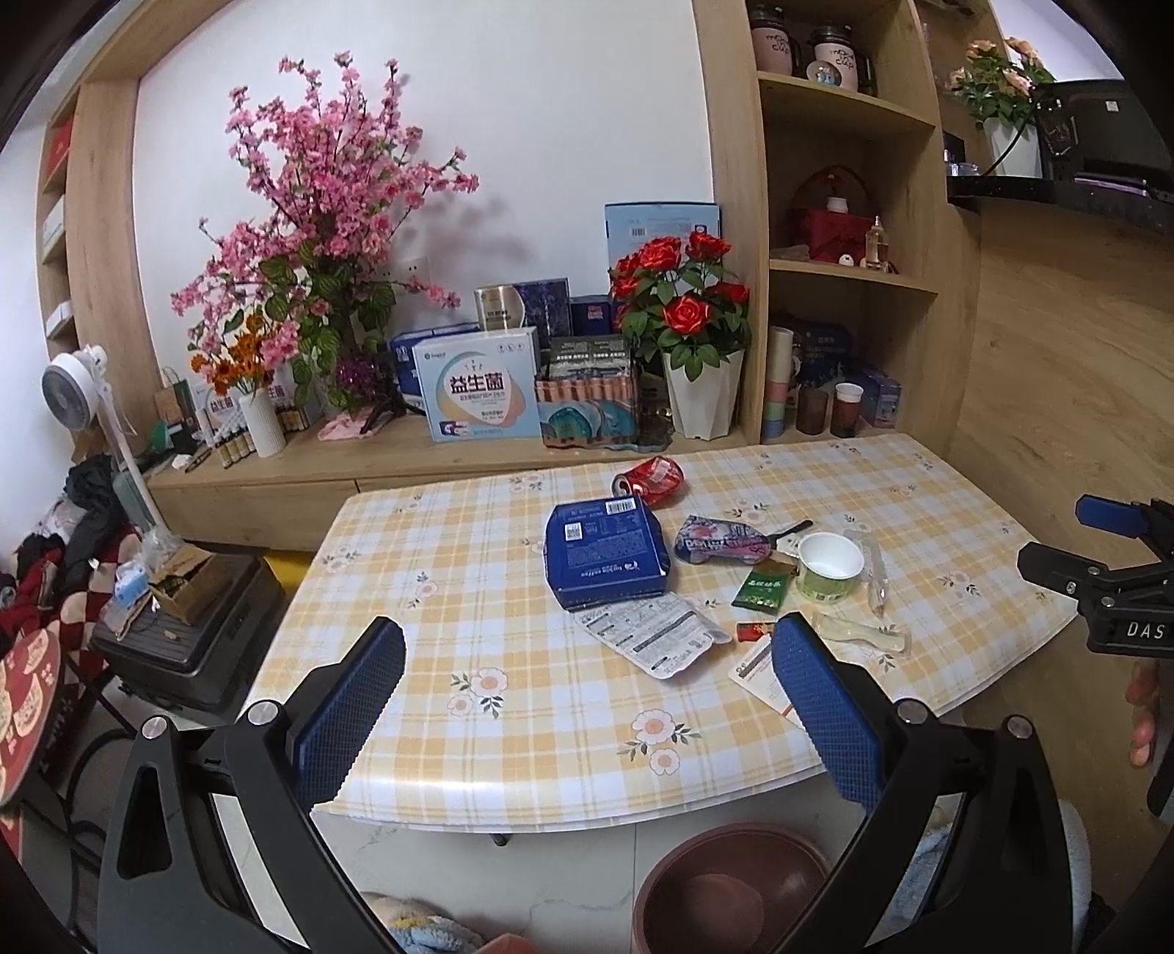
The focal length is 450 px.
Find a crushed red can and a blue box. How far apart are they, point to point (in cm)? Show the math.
Crushed red can: pixel (654, 478), depth ≈ 69.0 cm
Blue box: pixel (605, 548), depth ≈ 53.9 cm
Difference across the image ≈ 11.9 cm
Depth difference = 69.0 − 53.9 = 15.1 cm
Straight-line distance = √(difference across the image² + depth difference²) = √(11.9² + 15.1²) = 19.2 cm
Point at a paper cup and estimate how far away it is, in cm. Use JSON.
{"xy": [829, 558], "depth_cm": 50.1}
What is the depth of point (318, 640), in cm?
47.9
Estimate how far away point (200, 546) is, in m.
1.176
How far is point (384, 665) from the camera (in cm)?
9.5
